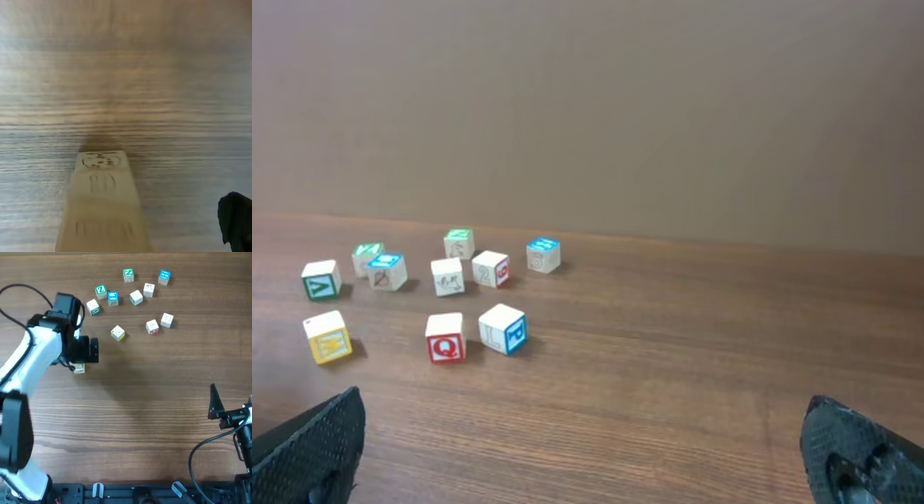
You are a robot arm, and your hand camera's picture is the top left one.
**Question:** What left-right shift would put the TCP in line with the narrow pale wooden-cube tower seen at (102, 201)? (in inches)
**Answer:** 0.1 inches left

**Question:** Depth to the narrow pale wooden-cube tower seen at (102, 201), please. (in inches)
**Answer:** 3.9 inches

